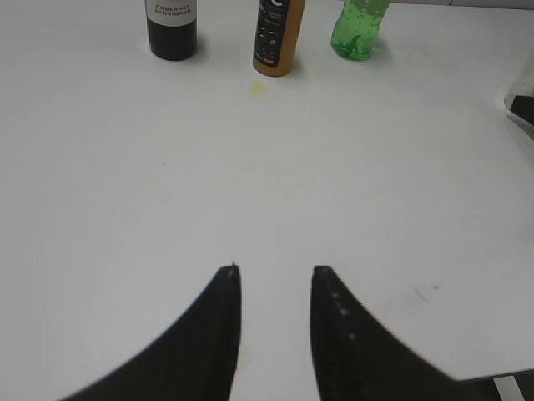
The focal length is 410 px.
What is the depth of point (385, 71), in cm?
55.8
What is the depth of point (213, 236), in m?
0.38
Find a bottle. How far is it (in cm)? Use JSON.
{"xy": [171, 18], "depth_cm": 47.5}
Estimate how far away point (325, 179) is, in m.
0.43
